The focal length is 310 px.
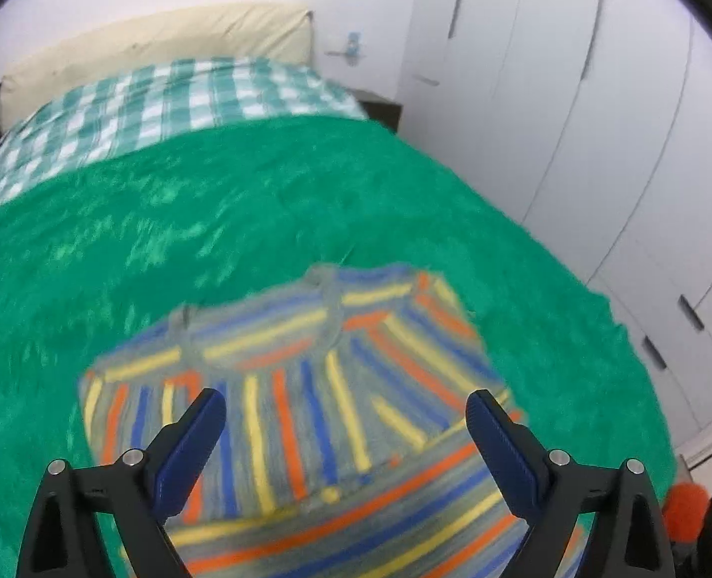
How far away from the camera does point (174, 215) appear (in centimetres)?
40.7

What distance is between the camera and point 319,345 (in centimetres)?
29.2

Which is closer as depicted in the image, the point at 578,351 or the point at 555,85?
the point at 578,351

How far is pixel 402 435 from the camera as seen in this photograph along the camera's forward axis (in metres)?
0.244

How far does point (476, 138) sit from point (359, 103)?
0.568 meters

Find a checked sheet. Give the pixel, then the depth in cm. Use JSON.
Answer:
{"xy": [148, 110], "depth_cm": 76.1}

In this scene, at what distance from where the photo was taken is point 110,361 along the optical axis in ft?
0.744

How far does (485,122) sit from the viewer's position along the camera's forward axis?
1137 millimetres

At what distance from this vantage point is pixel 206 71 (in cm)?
88.7

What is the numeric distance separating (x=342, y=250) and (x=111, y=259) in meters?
0.326

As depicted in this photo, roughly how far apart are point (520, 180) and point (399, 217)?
3.029ft

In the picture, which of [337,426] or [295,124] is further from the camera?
[295,124]

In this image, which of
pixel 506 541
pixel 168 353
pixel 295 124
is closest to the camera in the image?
pixel 506 541

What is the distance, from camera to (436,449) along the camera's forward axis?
23.8cm

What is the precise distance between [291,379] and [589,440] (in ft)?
1.162

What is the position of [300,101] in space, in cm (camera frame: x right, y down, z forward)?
(-19.5, -68.5, 95.4)

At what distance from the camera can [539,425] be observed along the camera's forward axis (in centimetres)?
26.6

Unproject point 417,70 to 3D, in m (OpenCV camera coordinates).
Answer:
(0.353, -1.228, 1.381)
